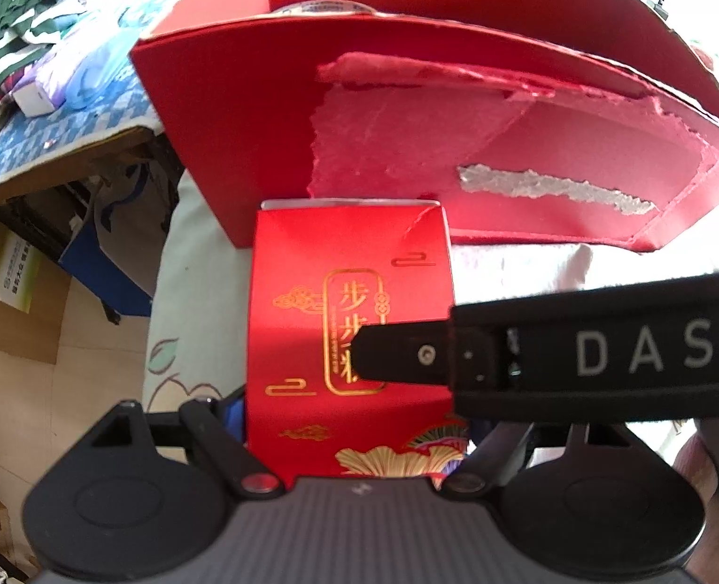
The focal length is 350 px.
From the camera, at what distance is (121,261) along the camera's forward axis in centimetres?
63.1

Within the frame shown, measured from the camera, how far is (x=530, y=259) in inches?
7.07

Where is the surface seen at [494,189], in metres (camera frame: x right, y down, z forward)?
(0.056, -0.043, 0.133)

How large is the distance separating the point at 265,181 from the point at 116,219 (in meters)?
0.71

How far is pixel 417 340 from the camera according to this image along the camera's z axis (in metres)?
0.09

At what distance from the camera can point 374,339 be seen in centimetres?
9.6

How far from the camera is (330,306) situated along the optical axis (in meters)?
0.12

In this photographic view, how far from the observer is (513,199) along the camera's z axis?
0.14 metres

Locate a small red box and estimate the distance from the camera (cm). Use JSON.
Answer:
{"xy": [349, 312], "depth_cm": 12.0}

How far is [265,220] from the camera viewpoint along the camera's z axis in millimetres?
129

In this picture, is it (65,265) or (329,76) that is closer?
(329,76)

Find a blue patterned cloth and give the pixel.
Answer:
[72, 106]

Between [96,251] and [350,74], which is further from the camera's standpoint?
[96,251]

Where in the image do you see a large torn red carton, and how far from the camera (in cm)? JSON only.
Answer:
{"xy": [241, 125], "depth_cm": 9.9}

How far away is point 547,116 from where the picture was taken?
9.0 centimetres

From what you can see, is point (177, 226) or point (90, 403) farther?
point (90, 403)

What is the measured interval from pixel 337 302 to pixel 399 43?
0.08 meters

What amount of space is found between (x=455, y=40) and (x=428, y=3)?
19.7cm

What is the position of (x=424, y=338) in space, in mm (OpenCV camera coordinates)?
(16, 11, 84)

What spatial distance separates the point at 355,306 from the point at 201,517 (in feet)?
0.28
